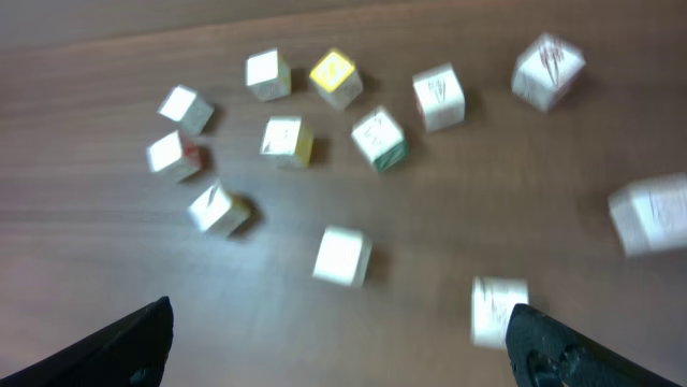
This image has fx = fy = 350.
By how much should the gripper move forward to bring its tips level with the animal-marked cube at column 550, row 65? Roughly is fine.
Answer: Looks like 18 centimetres.
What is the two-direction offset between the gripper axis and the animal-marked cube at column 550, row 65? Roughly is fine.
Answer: Move 14 centimetres right and 5 centimetres up.
